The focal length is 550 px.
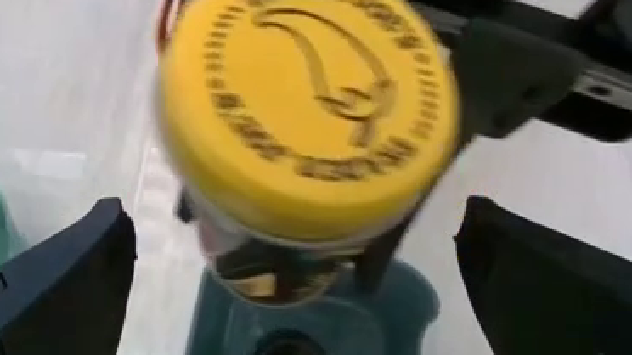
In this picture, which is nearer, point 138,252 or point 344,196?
point 344,196

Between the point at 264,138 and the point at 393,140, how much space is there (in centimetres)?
1.9

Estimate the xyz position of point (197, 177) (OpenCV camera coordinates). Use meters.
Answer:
(-0.017, 0.000, 0.079)

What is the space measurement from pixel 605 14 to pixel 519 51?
0.080 ft

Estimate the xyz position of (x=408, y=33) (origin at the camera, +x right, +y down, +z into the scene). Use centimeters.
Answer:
(1.4, -2.3, 8.9)

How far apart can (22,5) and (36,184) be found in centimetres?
18.5

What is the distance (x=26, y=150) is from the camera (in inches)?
16.76

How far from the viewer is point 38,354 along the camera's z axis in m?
0.065

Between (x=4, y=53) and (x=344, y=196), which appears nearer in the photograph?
(x=344, y=196)

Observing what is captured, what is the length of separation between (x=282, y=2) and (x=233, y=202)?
0.109ft

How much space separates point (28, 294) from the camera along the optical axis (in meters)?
0.065

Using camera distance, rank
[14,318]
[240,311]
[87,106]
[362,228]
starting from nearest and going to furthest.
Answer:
1. [14,318]
2. [362,228]
3. [240,311]
4. [87,106]

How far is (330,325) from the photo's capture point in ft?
1.332

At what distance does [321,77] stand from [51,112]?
1.396 ft

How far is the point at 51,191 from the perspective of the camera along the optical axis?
1.366 ft

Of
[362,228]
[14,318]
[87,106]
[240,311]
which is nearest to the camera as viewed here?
[14,318]

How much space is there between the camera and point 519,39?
147 millimetres

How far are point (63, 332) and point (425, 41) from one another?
69 mm

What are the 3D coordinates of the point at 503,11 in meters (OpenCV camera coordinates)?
(0.051, -0.046, 0.156)

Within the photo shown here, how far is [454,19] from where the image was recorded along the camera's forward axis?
6.28 inches

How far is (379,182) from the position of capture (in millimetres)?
79

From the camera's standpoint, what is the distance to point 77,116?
1.455ft

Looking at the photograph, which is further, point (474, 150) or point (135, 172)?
point (474, 150)
